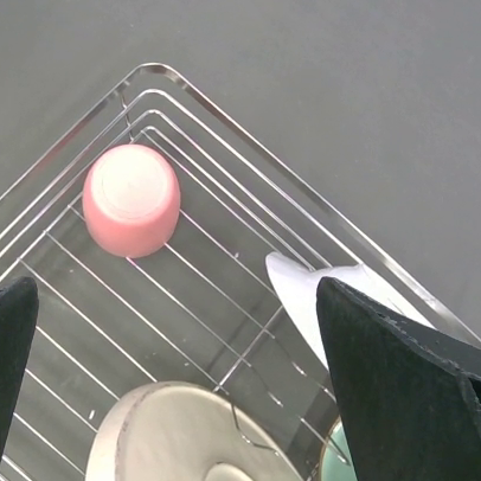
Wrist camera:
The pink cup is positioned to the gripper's left.
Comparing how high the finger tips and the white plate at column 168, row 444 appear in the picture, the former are higher.
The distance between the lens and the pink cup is 29 centimetres.
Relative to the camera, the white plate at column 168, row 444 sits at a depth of 29 centimetres.
